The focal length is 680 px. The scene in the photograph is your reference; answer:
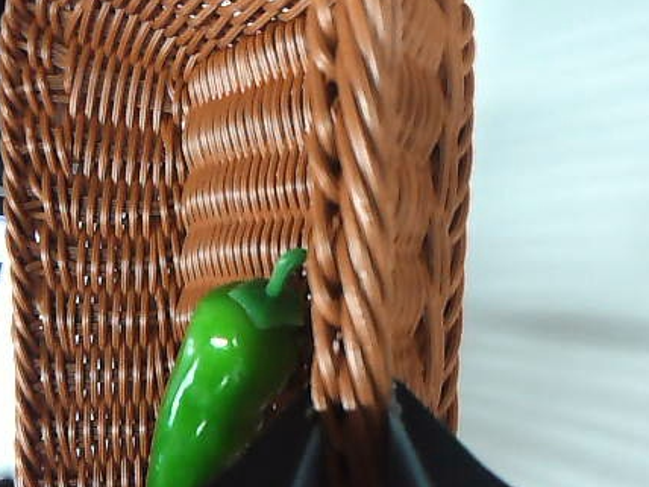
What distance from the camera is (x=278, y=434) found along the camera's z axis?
10.5 centimetres

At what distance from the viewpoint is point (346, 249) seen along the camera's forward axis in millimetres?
113

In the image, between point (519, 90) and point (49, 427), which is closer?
point (49, 427)

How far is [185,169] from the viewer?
27.5cm

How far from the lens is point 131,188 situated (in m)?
0.268

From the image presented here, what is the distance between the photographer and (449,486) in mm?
89

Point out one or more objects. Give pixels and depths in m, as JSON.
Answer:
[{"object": "basket", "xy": [117, 182], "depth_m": 0.267}, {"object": "glossy green cucumber", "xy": [214, 387], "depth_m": 0.183}]

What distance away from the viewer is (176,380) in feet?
0.628

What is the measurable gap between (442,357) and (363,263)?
2.31 inches

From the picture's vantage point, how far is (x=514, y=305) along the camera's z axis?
307mm

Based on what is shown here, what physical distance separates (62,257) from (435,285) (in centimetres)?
16.0

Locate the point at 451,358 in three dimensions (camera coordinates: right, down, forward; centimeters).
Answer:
(3.1, 2.8, 16.6)

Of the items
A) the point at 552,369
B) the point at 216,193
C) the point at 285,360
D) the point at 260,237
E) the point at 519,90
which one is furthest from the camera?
the point at 519,90

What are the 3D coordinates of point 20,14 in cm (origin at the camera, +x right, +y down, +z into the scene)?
(-10.8, -8.2, 25.4)

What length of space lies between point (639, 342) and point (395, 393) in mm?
176

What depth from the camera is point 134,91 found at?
27.0cm

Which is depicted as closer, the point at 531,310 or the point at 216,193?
the point at 216,193

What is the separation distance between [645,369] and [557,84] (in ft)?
0.441
